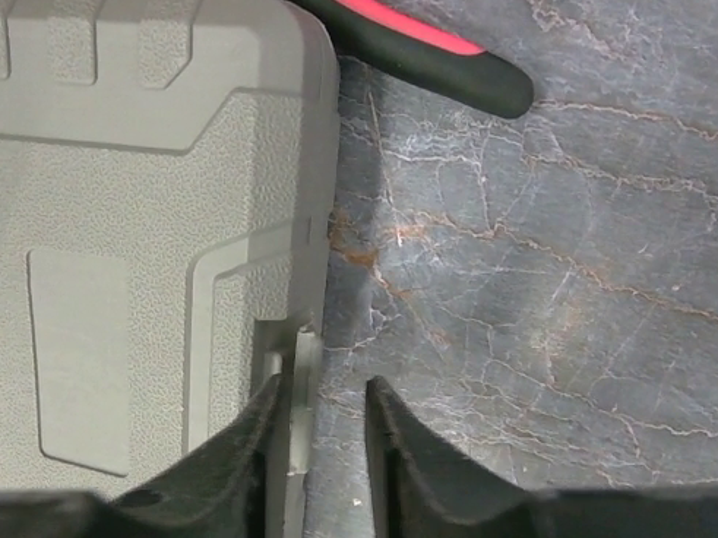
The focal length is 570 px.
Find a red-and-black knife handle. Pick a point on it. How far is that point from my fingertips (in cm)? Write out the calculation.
Where the fingertips would meet: pixel (325, 388), depth ≈ 14.9 cm
Red-and-black knife handle: pixel (426, 56), depth ≈ 14.8 cm
Ahead = object depth − fingertip depth = 14.8 − 14.9 = -0.1 cm
Right of the fingertips ≈ 2.6 cm
Down from the fingertips ≈ -8.6 cm
Distance = √(ahead² + right² + down²) = √((-0.1)² + 2.6² + (-8.6)²) = 9.0 cm
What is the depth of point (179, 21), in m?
0.132
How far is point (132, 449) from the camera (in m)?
0.165
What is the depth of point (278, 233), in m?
0.143
